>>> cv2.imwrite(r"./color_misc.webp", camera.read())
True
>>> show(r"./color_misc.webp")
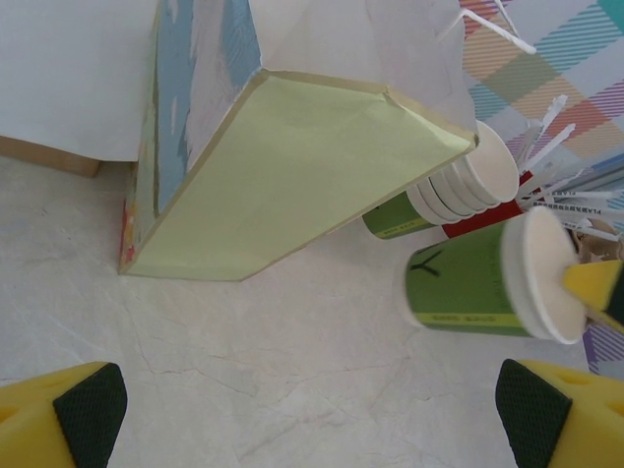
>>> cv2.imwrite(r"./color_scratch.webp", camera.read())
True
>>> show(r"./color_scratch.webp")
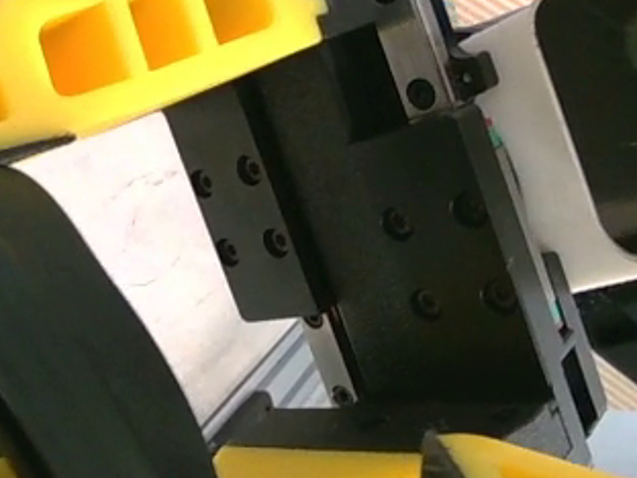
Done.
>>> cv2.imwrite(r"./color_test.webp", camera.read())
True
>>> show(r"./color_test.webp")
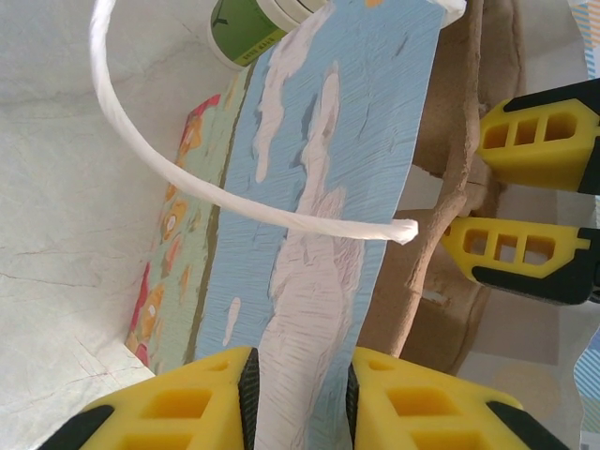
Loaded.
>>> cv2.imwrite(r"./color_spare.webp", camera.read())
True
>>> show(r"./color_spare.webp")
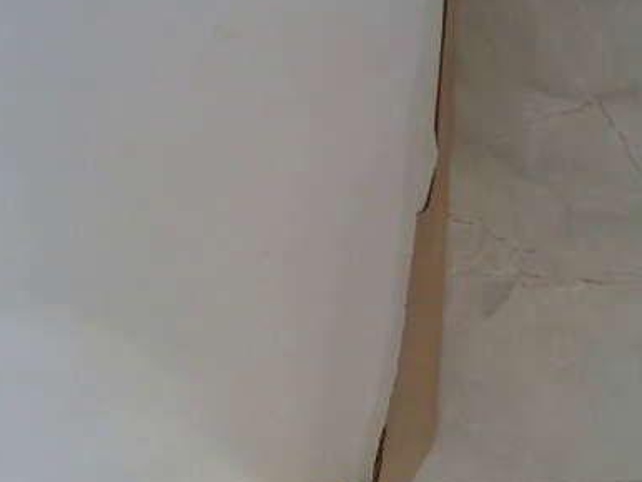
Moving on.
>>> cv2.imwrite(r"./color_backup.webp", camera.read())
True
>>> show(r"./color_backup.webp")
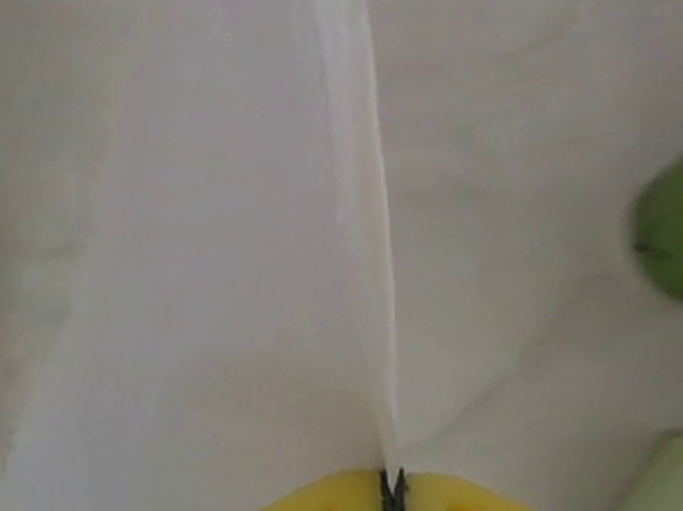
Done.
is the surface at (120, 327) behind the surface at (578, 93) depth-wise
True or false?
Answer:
false
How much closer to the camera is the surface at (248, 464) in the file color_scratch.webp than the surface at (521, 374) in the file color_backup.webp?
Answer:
25.6 centimetres
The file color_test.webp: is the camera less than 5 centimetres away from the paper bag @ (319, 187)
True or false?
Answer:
false
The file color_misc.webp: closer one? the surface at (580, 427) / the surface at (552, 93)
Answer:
the surface at (580, 427)
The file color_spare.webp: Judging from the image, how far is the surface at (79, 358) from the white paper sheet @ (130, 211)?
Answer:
5.0 centimetres
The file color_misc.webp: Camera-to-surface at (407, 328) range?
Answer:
48.4 centimetres
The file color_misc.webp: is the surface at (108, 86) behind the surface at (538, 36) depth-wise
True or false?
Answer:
false
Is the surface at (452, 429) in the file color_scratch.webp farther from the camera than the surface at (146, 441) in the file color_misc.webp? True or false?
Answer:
false
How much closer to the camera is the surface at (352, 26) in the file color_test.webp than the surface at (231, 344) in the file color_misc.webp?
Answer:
22.1 centimetres
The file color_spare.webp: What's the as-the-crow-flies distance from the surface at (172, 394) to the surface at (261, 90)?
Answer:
8.9 centimetres
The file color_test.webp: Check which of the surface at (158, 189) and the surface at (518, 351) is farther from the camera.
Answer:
the surface at (158, 189)
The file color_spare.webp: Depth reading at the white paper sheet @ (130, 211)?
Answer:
18.4 centimetres
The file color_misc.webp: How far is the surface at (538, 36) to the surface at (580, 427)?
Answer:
66.7 centimetres
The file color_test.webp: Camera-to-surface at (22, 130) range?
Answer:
25.9 centimetres
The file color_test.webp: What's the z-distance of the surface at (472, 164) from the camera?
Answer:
14.9 centimetres
